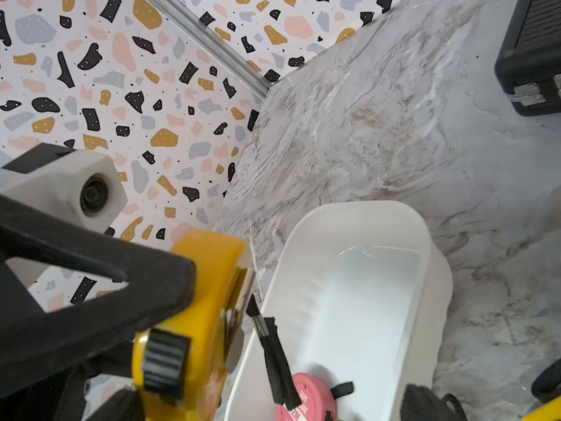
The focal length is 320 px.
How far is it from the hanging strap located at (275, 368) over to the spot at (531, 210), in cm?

approximately 22 cm

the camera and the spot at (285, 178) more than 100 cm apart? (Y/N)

N

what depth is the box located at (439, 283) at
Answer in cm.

approximately 23 cm

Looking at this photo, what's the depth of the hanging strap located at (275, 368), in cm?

approximately 15 cm

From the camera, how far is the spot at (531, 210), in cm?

approximately 24 cm

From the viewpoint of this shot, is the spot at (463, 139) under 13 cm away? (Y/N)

N

